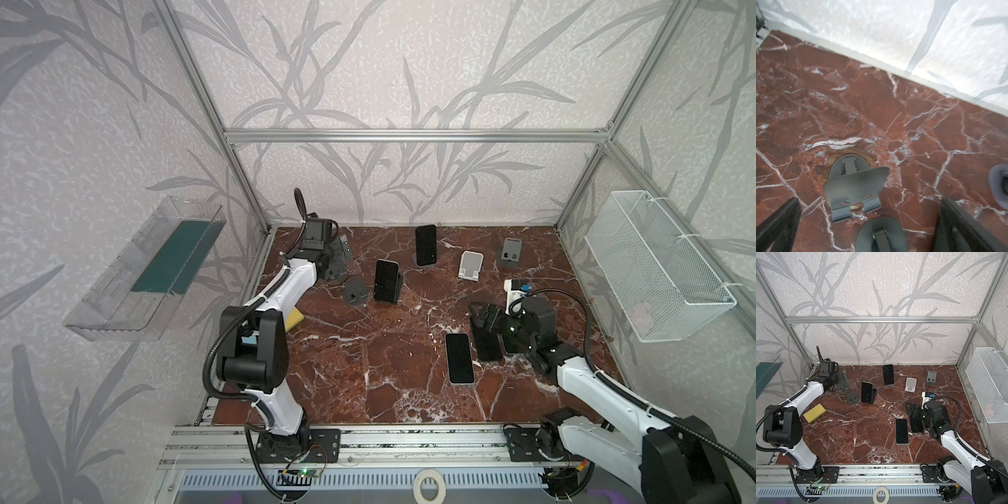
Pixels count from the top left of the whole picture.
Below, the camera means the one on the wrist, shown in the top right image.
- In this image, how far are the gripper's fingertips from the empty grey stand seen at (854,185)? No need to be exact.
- Close to 2 inches.
